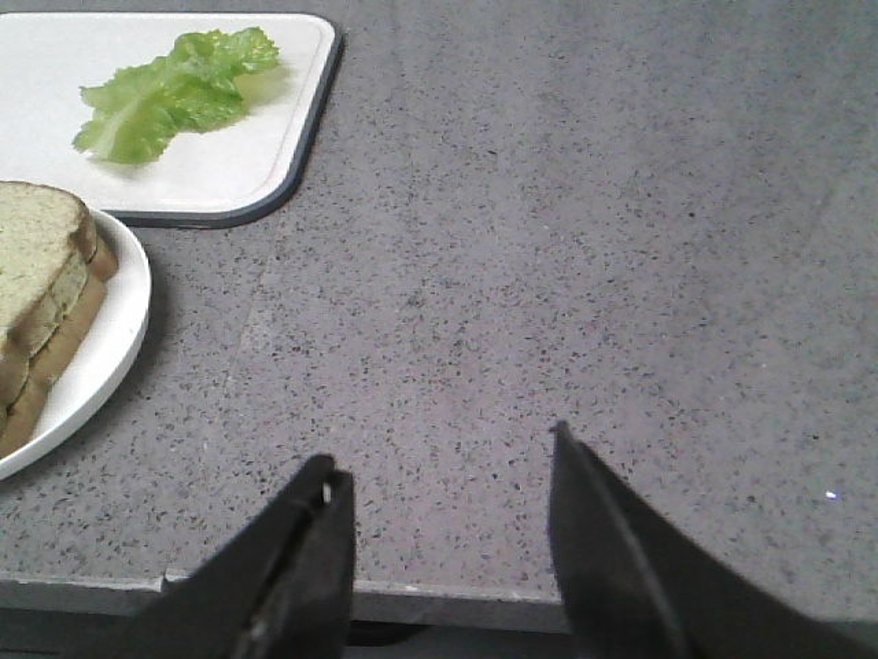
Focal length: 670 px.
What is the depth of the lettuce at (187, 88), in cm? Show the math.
Real size ≈ 14.8 cm
Opposite edges: (75, 145), (273, 45)
Apparent size = √((273 - 75)² + (145 - 45)²) = 222 px
Depth = focal length · real size / apparent size = 670 · 14.8 / 222 = 44.7 cm
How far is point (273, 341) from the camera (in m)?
0.336
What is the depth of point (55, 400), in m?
0.305
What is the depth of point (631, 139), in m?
0.433
